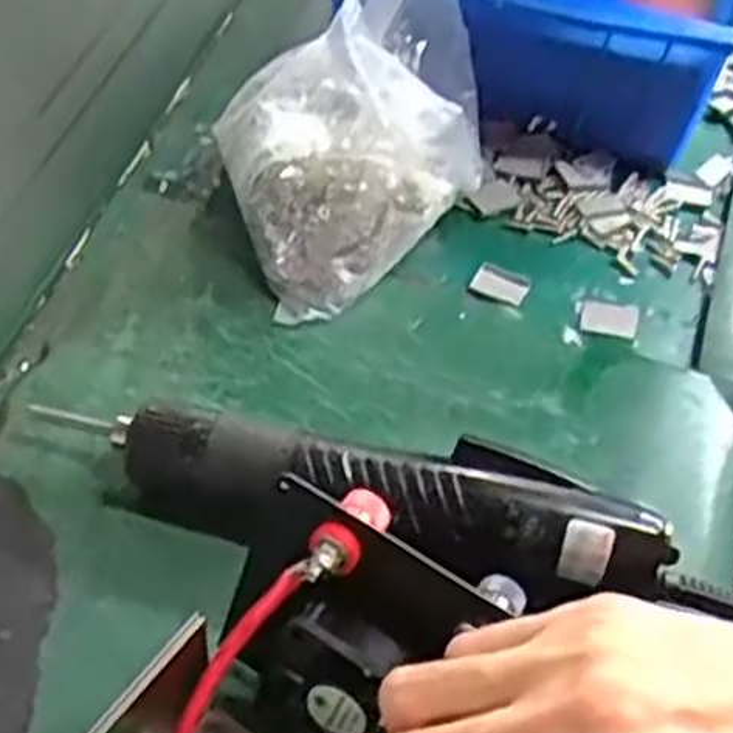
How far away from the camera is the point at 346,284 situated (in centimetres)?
46.6

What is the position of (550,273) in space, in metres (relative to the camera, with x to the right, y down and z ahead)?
(0.085, -0.043, 0.508)

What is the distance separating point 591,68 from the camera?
51.5 cm

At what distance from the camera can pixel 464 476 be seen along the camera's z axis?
1.253 feet

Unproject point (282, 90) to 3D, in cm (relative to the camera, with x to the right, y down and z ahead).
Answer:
(-3.7, -12.0, 47.8)

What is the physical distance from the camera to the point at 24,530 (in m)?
0.389

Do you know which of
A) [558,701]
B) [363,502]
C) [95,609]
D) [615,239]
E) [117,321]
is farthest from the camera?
[615,239]

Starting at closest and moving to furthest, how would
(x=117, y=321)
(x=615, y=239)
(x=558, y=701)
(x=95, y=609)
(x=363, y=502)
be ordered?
(x=558, y=701) < (x=363, y=502) < (x=95, y=609) < (x=117, y=321) < (x=615, y=239)

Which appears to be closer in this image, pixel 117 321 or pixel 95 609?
pixel 95 609

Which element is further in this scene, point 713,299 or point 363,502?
point 713,299

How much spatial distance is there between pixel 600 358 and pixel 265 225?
0.510ft

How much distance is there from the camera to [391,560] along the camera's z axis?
0.302 meters

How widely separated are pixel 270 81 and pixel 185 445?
0.591ft

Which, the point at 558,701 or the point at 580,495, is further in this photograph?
the point at 580,495

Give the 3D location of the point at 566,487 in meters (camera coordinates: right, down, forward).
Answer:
(0.071, 0.043, 0.382)

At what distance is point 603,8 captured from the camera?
48.7cm

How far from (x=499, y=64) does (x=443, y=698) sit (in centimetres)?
34.7

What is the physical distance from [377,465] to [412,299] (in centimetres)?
12.3

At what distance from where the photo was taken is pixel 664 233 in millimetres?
525

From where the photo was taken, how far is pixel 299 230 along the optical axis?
457mm

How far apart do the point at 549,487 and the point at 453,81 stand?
0.693 feet

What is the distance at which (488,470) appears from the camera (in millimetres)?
385

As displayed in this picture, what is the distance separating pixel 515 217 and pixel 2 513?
272 mm
